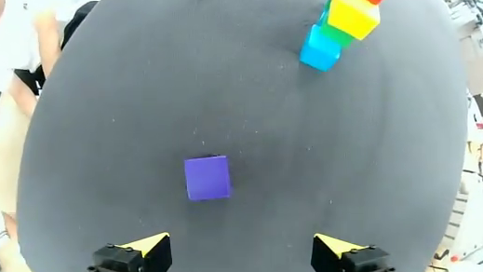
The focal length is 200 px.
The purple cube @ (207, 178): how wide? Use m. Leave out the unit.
0.031

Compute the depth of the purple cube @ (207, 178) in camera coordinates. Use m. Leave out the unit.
0.140

